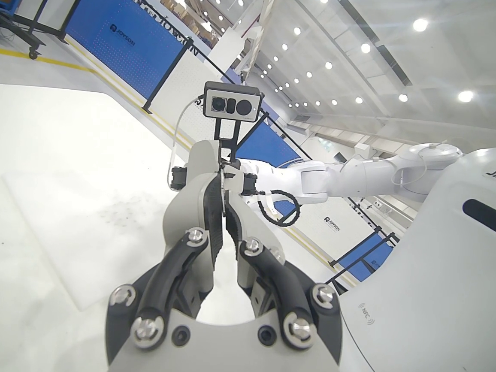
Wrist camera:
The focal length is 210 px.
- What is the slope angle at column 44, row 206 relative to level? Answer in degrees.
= 0
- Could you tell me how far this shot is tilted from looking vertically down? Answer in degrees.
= 78
